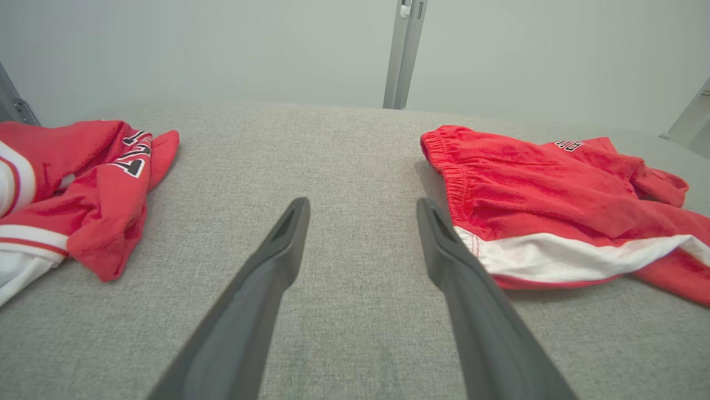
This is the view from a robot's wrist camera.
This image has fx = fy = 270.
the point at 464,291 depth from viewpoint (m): 0.068
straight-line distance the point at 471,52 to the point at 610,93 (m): 0.488
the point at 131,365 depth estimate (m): 0.138
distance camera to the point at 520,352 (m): 0.053
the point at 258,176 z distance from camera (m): 0.259
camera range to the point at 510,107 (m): 0.802
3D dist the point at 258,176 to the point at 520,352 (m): 0.246
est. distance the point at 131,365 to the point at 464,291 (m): 0.179
